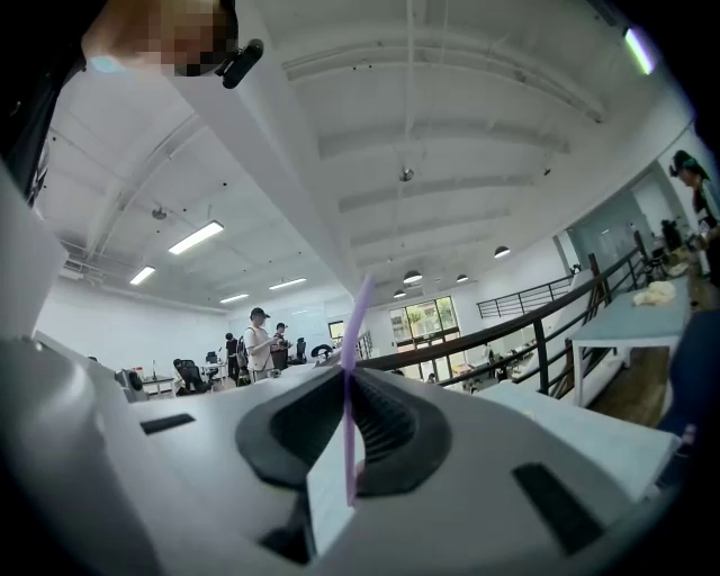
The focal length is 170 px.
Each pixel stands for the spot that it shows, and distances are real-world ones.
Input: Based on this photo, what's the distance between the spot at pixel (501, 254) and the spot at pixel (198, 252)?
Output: approx 8.16 m
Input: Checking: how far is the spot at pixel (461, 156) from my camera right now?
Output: Estimated at 2.31 m.
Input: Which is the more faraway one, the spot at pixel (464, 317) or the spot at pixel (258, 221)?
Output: I'd go with the spot at pixel (464, 317).
